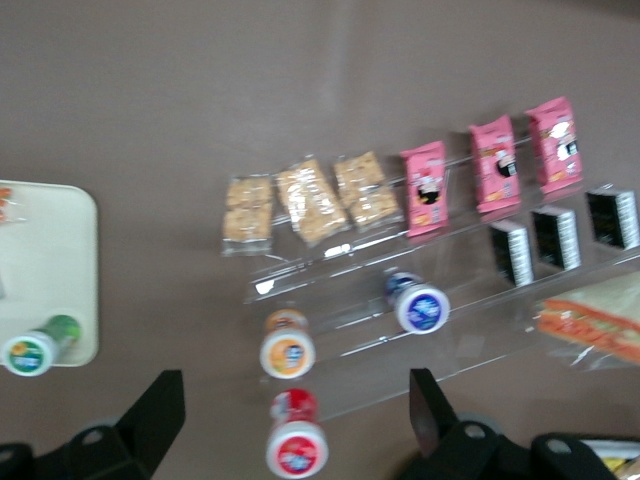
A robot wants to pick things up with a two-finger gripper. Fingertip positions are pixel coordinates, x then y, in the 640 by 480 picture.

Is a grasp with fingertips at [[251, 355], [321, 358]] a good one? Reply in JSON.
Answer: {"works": true}

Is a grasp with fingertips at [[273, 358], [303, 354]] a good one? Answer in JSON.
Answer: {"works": false, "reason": "too_narrow"}

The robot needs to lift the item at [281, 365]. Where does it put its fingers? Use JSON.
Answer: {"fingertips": [[254, 346], [320, 342]]}

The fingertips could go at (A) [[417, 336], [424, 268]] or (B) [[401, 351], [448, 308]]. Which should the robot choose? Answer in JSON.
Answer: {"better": "A", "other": "slips"}

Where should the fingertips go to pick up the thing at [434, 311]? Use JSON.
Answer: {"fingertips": [[392, 325], [438, 279]]}

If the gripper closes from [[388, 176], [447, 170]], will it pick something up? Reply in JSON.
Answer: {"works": true}

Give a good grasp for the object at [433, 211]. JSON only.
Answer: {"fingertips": [[391, 198], [446, 180]]}

